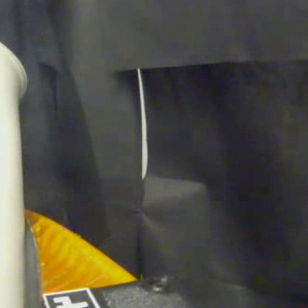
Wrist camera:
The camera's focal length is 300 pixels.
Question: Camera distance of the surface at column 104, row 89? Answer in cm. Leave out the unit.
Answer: 83.0

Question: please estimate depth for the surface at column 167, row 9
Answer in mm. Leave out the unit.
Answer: 623

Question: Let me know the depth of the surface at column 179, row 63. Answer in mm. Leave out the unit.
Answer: 667

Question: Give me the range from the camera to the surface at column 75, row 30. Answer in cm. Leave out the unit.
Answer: 76.2

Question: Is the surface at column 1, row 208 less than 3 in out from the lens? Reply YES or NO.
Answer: NO.

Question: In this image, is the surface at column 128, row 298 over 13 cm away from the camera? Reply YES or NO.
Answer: NO.

